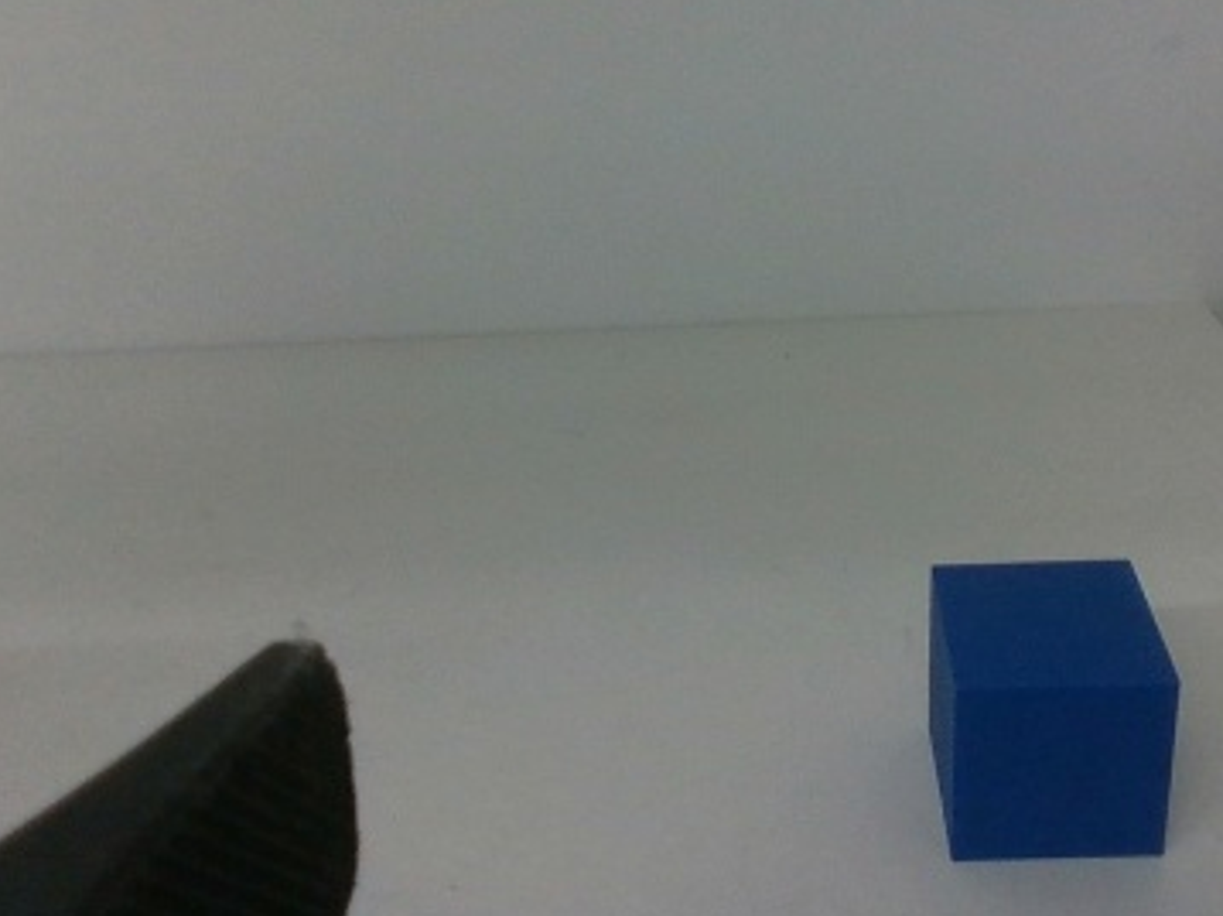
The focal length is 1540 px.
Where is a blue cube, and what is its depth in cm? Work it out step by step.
Pixel: (1053, 678)
Opposite edges: (1050, 565), (1058, 856)
Size in the image = √((1058 − 1050)² + (856 − 565)²) = 291 px
Actual size ≈ 6.7 cm
Distance = focal length × actual size ÷ size in the image = 1540 × 6.7 ÷ 291 = 35.5 cm
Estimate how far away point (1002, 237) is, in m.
0.647
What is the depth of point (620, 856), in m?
0.370
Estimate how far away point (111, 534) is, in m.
0.523
